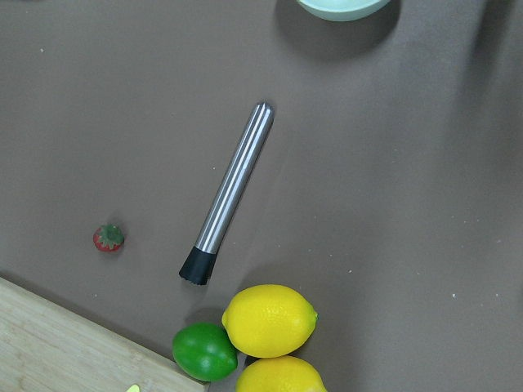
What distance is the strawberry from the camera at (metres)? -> Its depth is about 0.428 meters.
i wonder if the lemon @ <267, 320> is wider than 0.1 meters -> no
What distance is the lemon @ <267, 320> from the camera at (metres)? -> Approximately 0.343 meters.
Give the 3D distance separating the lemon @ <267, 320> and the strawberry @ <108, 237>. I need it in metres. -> Somewhere around 0.209 meters.
